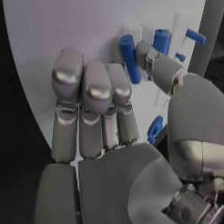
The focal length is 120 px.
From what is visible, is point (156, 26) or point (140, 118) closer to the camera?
point (156, 26)

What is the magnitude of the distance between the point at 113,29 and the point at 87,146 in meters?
0.101

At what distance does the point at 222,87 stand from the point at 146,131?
1.753 m

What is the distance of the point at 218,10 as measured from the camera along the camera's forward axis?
11.40 inches

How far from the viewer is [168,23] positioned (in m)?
0.165

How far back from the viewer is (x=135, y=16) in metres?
0.128

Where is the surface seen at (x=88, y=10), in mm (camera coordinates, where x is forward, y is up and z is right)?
(99, 75, -26)

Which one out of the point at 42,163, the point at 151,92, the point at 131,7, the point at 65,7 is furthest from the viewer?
the point at 151,92

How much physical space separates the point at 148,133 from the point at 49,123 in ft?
0.908

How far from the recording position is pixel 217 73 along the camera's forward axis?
4.782ft

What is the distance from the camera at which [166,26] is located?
167 millimetres

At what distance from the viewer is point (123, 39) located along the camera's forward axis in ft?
0.400

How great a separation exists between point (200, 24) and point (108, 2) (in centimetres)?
31.2

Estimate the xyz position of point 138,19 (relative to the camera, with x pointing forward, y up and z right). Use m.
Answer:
(0.133, 0.093, 0.030)

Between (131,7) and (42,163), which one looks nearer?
(131,7)

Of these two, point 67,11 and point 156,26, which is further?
point 156,26

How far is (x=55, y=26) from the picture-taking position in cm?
9.2

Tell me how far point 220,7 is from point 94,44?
0.595m

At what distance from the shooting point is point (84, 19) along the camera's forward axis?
102 millimetres

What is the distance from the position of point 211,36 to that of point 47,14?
600 millimetres

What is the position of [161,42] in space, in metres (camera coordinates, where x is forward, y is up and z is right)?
(0.135, 0.070, 0.062)

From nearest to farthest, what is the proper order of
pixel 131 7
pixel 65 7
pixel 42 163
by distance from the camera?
1. pixel 65 7
2. pixel 131 7
3. pixel 42 163

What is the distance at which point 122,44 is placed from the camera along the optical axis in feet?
0.398
